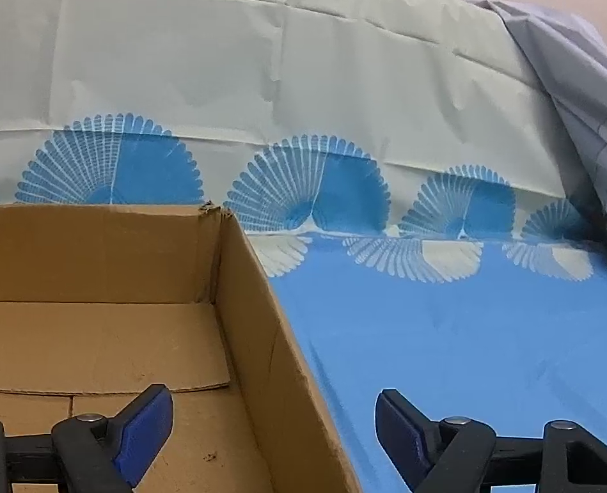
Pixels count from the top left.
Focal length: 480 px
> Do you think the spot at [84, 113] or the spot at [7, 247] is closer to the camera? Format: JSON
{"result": "spot at [7, 247]"}
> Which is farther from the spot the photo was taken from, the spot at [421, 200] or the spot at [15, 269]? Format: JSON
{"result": "spot at [421, 200]"}
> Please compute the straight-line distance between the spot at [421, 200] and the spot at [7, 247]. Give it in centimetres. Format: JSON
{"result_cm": 62.7}
